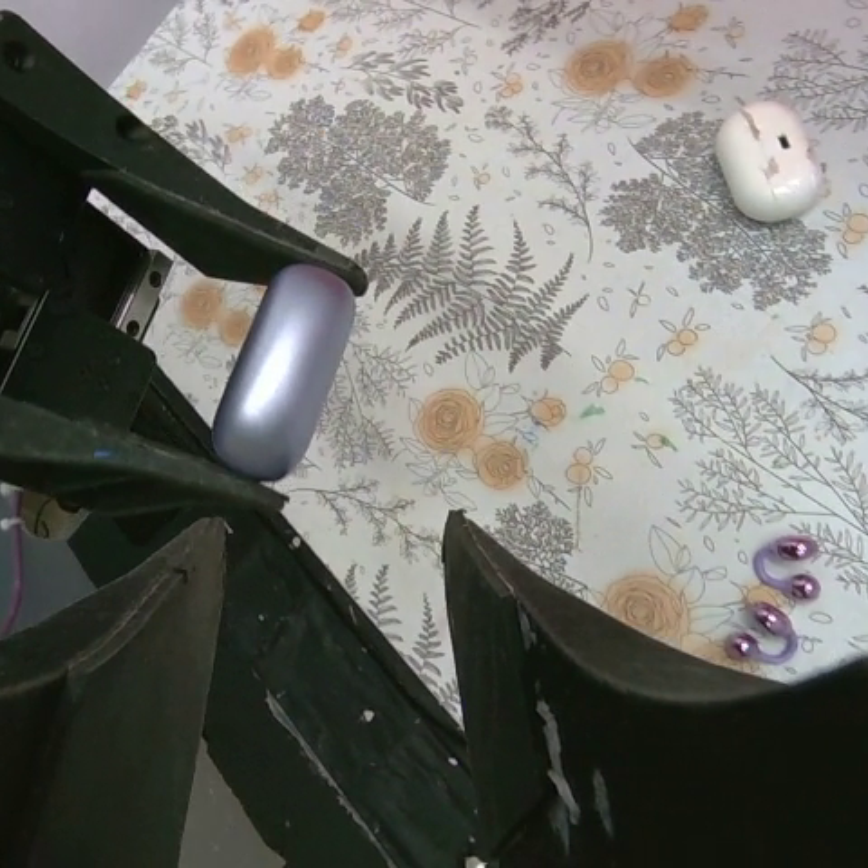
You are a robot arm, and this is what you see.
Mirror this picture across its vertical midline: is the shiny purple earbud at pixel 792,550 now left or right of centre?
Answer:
left
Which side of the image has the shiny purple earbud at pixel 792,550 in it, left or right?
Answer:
right
